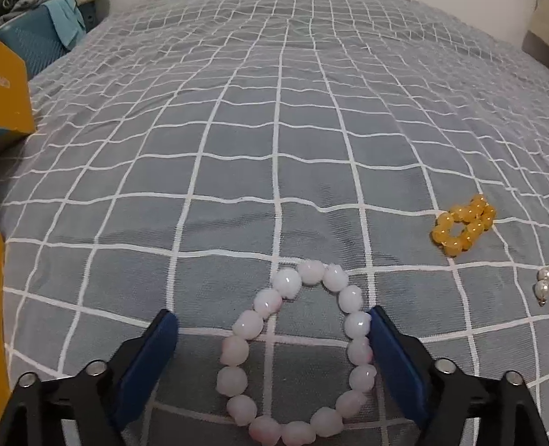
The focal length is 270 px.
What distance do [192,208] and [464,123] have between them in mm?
276

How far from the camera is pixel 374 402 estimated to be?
0.088 metres

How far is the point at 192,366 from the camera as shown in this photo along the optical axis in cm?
9.3

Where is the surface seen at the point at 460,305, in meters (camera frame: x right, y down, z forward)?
(0.093, 0.039, 0.108)

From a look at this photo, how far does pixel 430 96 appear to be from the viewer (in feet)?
0.873

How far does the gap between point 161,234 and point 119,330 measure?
0.174ft

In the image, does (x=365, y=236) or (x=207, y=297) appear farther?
(x=365, y=236)

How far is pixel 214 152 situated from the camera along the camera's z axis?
172 mm

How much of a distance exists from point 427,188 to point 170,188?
0.519 ft

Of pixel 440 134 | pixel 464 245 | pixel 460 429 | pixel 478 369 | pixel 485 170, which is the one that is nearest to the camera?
pixel 460 429

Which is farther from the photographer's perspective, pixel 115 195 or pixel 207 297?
pixel 115 195

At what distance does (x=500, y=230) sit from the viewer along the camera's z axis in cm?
13.5

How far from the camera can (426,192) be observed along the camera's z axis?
0.151 m

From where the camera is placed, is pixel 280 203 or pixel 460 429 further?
pixel 280 203

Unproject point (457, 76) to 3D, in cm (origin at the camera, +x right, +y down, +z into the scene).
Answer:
(33.3, -27.5, 36.3)

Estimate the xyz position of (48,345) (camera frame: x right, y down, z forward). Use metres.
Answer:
(-0.113, 0.058, 0.090)

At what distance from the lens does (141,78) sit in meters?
0.299

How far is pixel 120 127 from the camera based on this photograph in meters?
0.209

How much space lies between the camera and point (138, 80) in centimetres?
29.5

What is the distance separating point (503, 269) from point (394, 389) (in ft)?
0.359

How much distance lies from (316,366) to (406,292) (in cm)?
5.5

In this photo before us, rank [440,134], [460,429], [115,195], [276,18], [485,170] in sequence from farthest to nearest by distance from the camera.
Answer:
[276,18] > [440,134] > [485,170] > [115,195] > [460,429]
